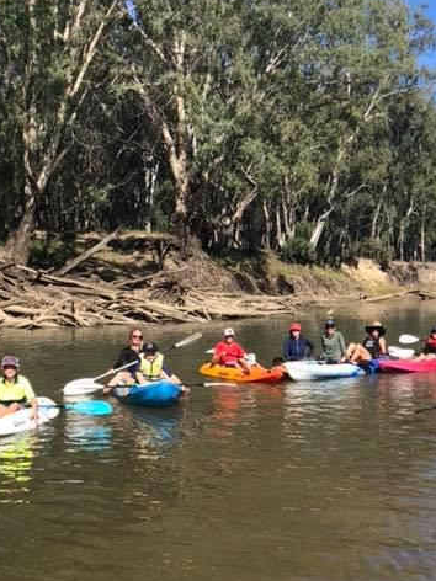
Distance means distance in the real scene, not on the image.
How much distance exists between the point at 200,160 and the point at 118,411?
1189 inches

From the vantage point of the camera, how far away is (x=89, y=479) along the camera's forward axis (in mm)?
11337

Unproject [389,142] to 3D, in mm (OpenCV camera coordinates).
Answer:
(13409, -11537, 68822)

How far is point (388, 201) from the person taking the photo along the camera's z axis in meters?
72.4

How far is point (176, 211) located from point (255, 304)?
844cm

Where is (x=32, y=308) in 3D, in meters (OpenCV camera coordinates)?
(-7.26, 0.73, 35.24)

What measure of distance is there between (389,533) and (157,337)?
975 inches

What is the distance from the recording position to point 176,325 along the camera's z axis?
38.4 meters

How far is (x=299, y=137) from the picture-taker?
4858 centimetres

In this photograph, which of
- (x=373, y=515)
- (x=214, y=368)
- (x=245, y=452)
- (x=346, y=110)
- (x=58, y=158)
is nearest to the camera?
(x=373, y=515)

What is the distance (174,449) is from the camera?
13.2 m

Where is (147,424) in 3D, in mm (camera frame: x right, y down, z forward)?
(-1237, 2349, 15480)

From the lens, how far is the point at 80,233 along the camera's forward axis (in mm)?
50723

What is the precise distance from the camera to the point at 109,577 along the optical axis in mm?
7665

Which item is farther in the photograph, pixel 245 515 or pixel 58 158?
pixel 58 158

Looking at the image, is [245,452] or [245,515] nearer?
[245,515]

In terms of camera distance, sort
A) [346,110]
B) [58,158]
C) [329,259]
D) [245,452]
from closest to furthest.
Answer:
[245,452]
[58,158]
[346,110]
[329,259]

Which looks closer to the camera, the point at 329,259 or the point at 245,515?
the point at 245,515

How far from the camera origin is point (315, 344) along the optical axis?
32.6 metres

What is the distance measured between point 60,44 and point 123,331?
13.5 meters

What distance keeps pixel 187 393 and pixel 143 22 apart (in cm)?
3007

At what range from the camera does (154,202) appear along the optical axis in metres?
60.4

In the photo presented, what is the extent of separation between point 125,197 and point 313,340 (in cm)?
3303
